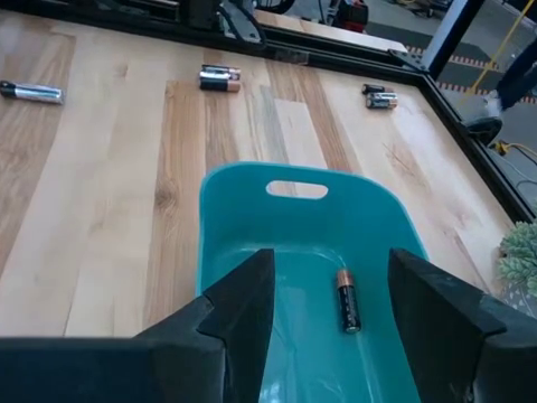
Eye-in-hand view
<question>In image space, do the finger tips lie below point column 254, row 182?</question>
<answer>Yes</answer>
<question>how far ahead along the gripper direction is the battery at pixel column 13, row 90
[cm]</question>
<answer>25.2 cm</answer>
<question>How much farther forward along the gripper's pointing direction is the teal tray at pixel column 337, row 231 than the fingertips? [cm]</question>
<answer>17.7 cm</answer>
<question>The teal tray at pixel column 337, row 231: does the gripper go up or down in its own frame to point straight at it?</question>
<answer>Down</answer>
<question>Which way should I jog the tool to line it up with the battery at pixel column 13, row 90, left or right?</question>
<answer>Left</answer>
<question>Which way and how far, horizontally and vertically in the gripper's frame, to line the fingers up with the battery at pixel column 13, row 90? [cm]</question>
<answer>Left 27.2 cm, then up 3.7 cm</answer>
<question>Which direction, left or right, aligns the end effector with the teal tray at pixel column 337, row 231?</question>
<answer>Right</answer>
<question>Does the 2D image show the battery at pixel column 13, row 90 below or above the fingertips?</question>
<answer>Above</answer>
